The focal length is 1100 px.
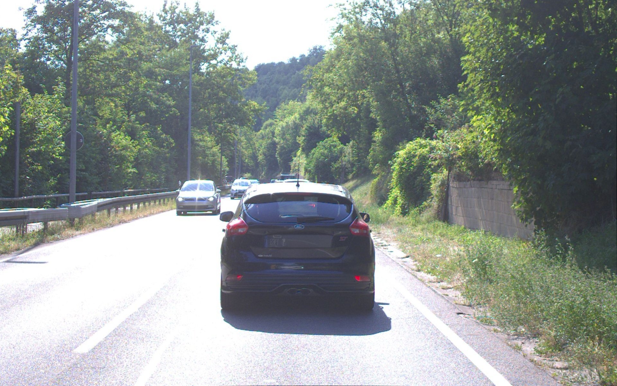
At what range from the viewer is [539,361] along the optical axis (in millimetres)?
9315

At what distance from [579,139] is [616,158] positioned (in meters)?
0.65

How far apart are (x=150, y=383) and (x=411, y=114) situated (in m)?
47.6

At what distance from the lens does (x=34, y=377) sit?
330 inches

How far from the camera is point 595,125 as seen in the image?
17659mm

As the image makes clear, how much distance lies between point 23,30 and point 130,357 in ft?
172

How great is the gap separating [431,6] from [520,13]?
40.9 metres

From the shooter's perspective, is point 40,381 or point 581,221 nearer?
point 40,381

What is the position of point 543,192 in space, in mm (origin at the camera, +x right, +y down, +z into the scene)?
(3991, 51, 18561)

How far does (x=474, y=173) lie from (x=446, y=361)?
67.4 feet

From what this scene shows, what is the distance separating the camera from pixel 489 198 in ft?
90.1

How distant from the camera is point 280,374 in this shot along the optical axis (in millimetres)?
8562

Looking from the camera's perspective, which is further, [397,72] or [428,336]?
[397,72]

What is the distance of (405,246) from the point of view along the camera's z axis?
24.7 m

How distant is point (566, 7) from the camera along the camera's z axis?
58.8ft

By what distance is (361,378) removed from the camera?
8.51 metres

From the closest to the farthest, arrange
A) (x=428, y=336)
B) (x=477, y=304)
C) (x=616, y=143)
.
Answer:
(x=428, y=336)
(x=477, y=304)
(x=616, y=143)

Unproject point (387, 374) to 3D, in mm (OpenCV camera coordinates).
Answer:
(637, 1439, 8624)

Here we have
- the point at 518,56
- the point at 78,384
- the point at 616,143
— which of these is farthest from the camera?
the point at 518,56

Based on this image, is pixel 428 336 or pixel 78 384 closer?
pixel 78 384

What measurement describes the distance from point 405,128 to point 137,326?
44.0m

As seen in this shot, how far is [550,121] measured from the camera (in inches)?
705

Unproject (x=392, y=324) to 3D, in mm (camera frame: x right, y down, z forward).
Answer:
(909, 1419, 11608)
